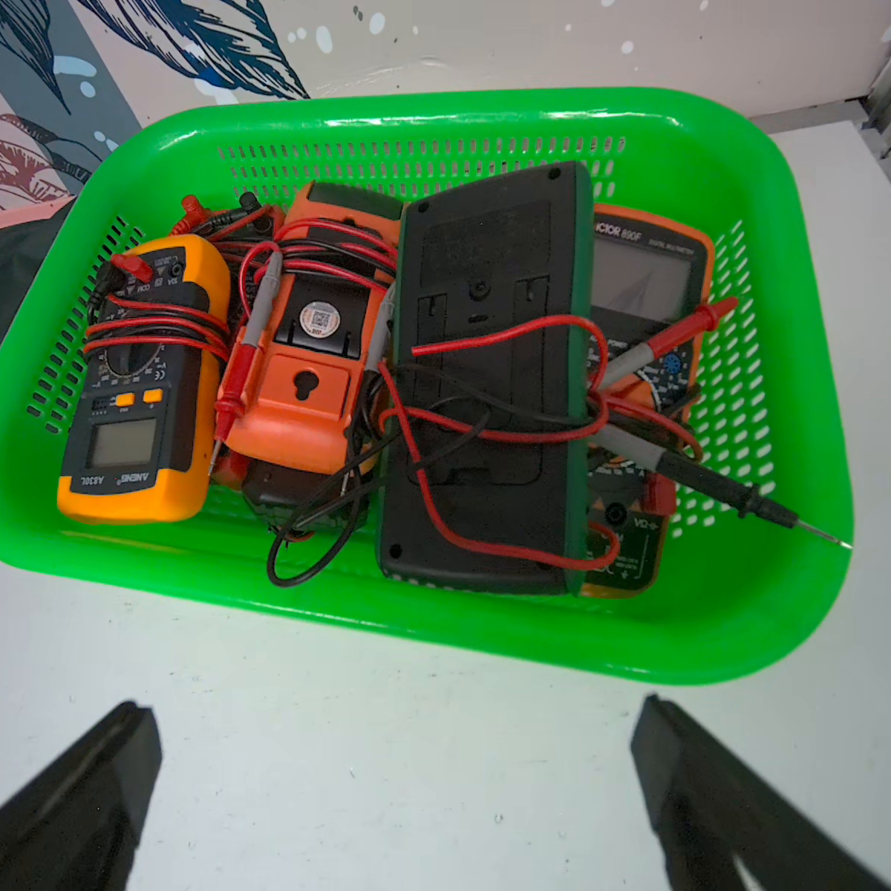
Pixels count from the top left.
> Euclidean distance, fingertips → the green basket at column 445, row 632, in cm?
The gap is 8.7 centimetres.
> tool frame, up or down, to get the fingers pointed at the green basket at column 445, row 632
Go down.
